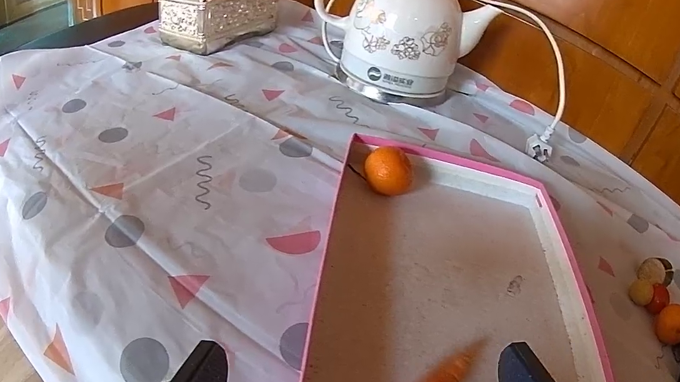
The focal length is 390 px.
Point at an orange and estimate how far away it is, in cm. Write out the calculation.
Location: (389, 170)
Edges: (362, 171), (412, 171)
Apparent size = 412 - 362 = 50 px
Real size ~ 3.9 cm
Distance from the camera = focal length * real size / apparent size = 390 * 3.9 / 50 = 30.4 cm
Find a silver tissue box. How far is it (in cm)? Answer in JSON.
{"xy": [218, 14], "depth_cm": 44.1}
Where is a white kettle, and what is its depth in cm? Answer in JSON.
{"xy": [402, 40], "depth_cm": 39.4}
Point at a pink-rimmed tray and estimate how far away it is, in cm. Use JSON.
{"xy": [429, 277], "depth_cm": 25.9}
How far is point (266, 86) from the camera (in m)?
0.42
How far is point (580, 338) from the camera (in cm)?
23.2
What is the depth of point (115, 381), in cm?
16.8
